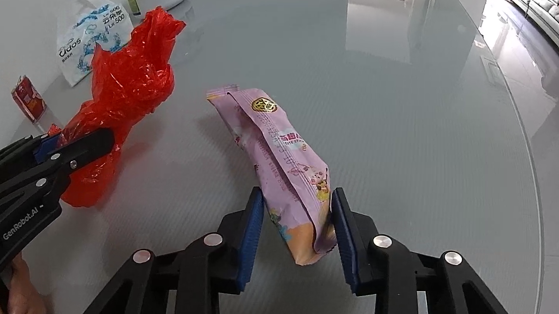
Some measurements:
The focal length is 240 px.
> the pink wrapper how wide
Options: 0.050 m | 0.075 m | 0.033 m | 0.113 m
0.033 m
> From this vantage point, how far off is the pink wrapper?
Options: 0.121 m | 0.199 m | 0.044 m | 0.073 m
0.121 m
